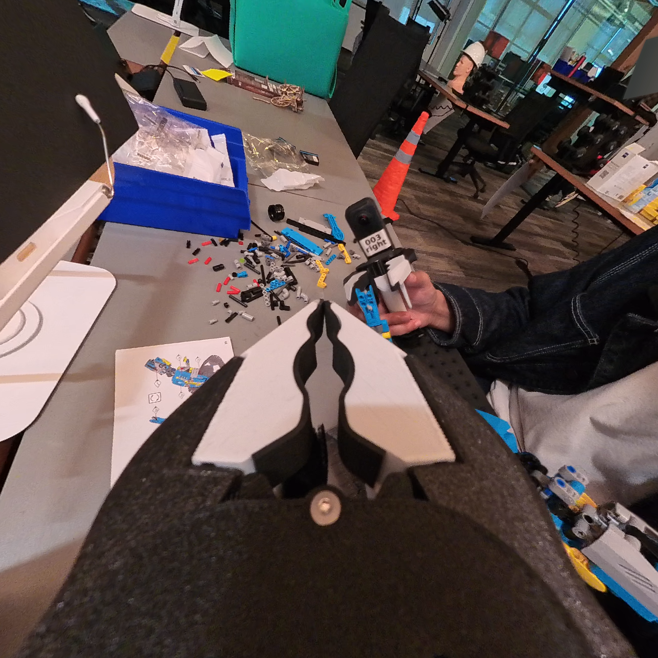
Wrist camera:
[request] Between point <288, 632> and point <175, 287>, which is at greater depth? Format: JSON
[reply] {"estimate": "point <175, 287>"}
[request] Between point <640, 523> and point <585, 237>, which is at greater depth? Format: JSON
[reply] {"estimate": "point <585, 237>"}
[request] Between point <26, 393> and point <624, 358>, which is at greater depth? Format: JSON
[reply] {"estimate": "point <624, 358>"}
